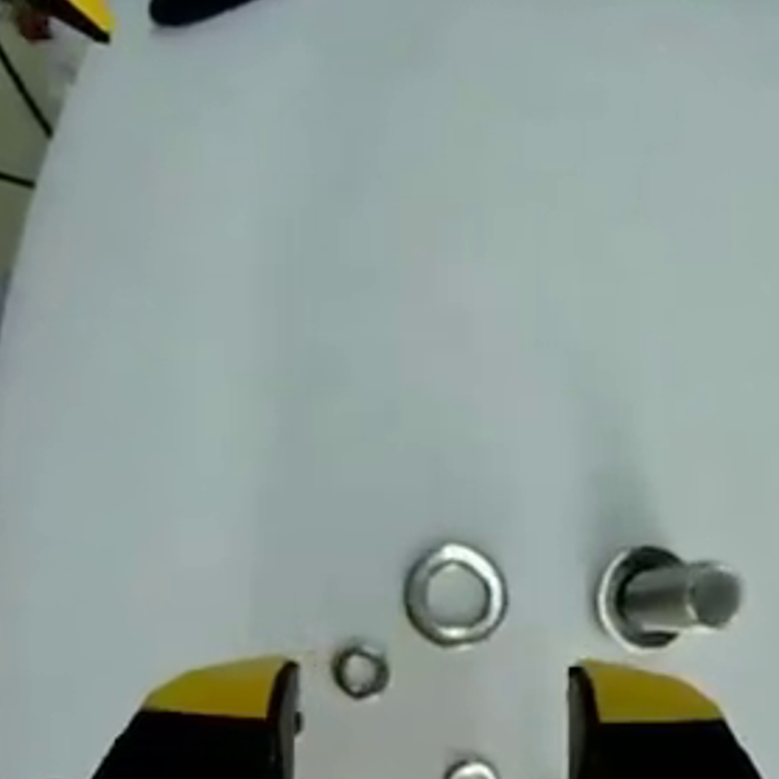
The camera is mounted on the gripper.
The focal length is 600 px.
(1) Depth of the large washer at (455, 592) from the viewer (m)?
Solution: ~0.197 m
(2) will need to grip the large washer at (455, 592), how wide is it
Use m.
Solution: ~0.036 m
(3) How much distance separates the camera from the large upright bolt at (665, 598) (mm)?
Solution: ~146 mm
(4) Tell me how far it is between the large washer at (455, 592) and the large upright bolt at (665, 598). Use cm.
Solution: ~7.5 cm
